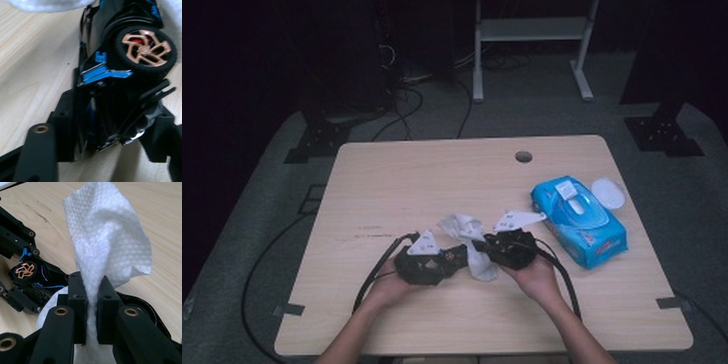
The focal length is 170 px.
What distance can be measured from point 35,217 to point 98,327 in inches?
11.05

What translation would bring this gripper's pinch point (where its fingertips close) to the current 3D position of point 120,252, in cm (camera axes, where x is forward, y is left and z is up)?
(0.2, -2.6, 2.0)

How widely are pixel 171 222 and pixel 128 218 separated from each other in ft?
0.726

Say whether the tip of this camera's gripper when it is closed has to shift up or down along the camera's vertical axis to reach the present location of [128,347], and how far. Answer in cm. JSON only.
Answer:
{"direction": "down", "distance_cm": 2.1}

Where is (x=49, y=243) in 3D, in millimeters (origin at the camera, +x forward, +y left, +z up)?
(253, 65, 47)

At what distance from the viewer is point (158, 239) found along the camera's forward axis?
0.259 m

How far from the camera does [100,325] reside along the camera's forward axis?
0.254 ft

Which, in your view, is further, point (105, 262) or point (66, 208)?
point (66, 208)

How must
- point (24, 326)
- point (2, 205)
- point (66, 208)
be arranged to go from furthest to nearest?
1. point (2, 205)
2. point (24, 326)
3. point (66, 208)

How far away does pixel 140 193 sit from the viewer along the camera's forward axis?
0.356 meters

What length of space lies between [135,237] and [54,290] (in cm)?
8.2

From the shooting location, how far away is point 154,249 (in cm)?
24.4

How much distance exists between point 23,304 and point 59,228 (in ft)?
0.537

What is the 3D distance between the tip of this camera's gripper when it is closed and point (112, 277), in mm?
22

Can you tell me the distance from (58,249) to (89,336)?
184mm

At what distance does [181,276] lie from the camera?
21.4 centimetres

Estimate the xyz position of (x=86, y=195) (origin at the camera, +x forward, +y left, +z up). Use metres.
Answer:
(0.111, 0.003, 0.052)

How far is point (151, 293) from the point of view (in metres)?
0.197

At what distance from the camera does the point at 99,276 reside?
0.295 feet

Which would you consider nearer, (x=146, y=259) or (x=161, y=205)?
(x=146, y=259)

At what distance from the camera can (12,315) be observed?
0.570 ft

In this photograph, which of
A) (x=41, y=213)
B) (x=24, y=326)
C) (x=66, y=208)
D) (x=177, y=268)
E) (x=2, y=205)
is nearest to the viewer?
(x=66, y=208)

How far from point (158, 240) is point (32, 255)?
0.187 meters

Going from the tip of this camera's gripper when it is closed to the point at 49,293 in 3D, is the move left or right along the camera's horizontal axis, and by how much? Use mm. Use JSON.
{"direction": "left", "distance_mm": 32}

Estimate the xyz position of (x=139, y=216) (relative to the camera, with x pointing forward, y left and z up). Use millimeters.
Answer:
(299, -82, 98)

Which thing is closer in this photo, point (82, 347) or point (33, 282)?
point (82, 347)

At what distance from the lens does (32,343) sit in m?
0.058
